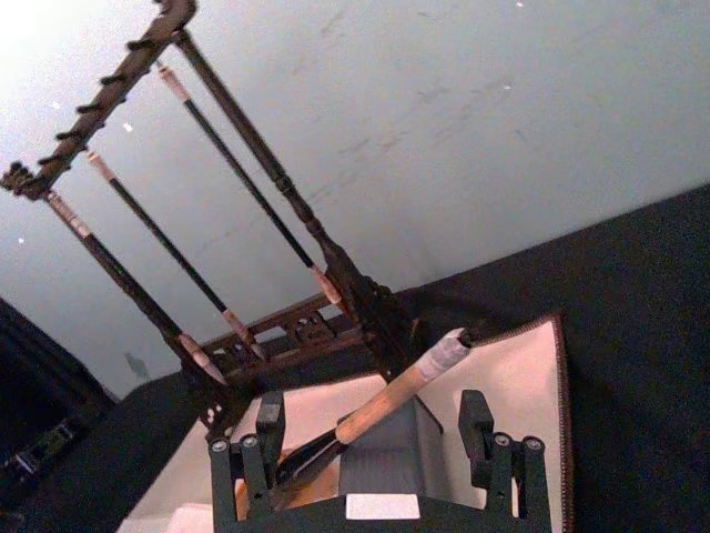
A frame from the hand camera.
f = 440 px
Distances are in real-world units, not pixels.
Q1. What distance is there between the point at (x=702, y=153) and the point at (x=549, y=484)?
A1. Close to 305 millimeters.

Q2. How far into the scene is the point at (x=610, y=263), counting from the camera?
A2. That's 351 millimeters.

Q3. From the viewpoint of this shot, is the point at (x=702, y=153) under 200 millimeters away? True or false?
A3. False

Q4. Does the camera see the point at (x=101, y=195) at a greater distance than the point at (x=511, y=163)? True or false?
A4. True

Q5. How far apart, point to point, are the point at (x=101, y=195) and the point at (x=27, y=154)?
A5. Close to 135 millimeters.

